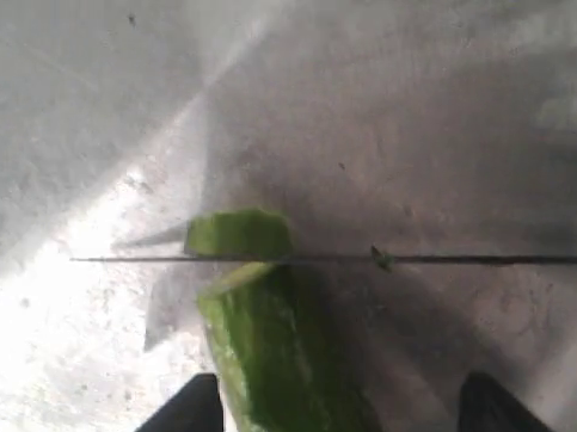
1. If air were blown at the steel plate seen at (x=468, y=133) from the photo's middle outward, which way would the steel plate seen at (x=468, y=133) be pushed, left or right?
right
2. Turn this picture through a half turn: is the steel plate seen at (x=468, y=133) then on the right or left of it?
left
